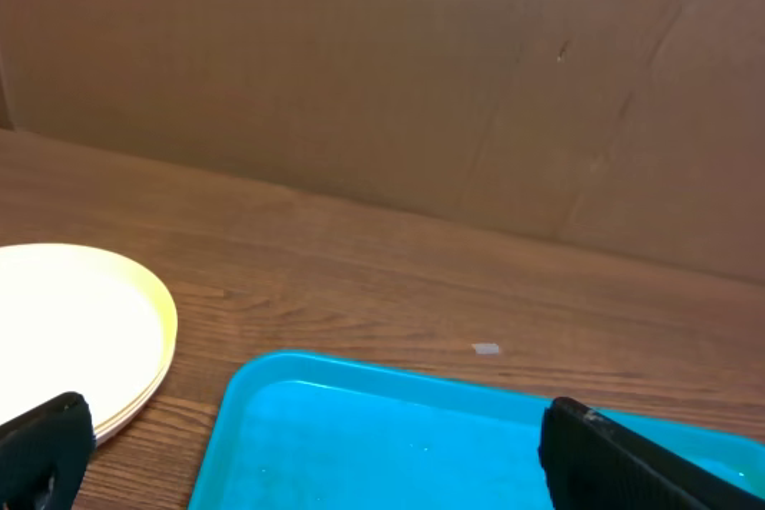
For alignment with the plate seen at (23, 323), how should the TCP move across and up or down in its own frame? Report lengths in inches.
left by 7.9 inches / down by 4.3 inches
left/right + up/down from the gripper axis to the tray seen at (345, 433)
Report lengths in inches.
right by 0.7 inches / down by 6.2 inches
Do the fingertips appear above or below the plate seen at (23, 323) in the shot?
below
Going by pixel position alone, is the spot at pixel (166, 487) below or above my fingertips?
below
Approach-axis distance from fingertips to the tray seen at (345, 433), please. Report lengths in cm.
14.2 centimeters
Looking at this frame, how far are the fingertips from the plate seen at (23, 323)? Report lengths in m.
0.299 meters
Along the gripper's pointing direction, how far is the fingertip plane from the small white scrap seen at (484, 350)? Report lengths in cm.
25.1 centimeters
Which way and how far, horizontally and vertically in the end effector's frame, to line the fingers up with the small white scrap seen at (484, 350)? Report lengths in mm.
right by 143 millimeters / down by 178 millimeters
